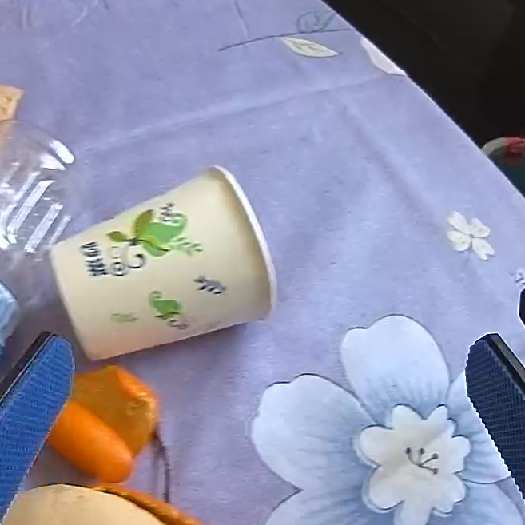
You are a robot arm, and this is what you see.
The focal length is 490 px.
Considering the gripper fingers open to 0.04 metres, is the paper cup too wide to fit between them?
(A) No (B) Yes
B
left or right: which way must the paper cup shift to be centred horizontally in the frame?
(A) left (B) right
B
